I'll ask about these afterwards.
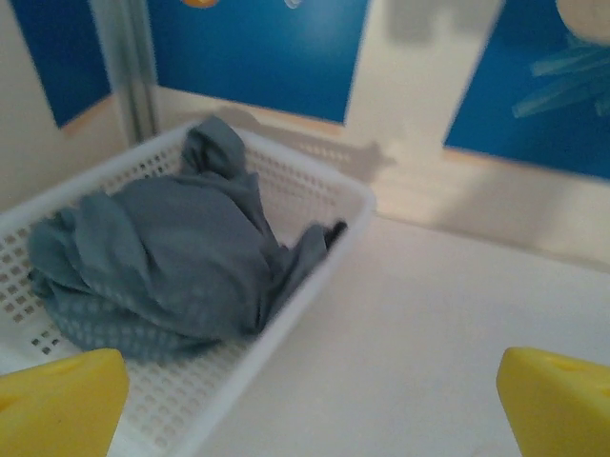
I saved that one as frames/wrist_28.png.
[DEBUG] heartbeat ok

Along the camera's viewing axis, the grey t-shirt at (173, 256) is 31.8 centimetres out.
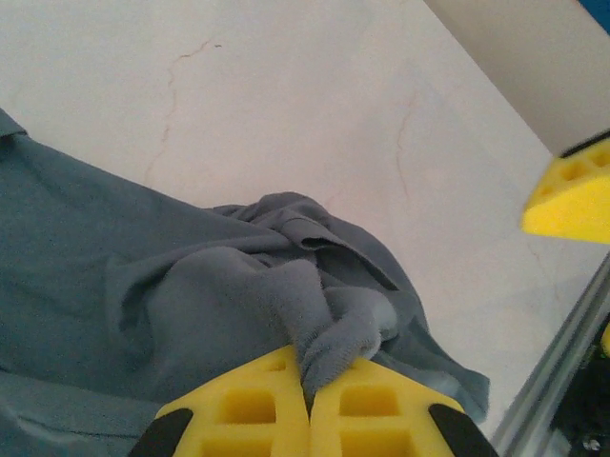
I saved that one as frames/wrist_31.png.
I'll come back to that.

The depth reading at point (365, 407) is 7.3 centimetres.
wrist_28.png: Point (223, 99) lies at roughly 47.9 centimetres from the camera.
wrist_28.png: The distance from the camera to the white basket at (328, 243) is 34.9 centimetres.
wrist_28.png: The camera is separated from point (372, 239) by 50.7 centimetres.
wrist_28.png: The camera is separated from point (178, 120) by 51.3 centimetres.
